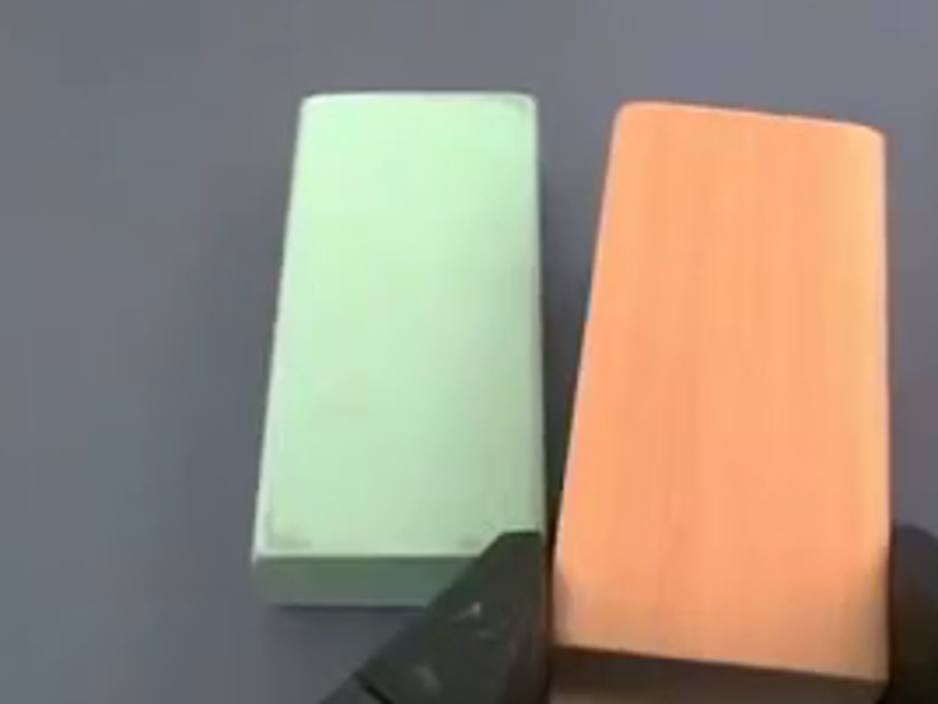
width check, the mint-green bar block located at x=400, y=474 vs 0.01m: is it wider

Yep

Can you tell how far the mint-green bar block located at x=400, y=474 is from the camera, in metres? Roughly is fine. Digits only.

0.11

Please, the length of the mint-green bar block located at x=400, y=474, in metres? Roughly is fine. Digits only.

0.06

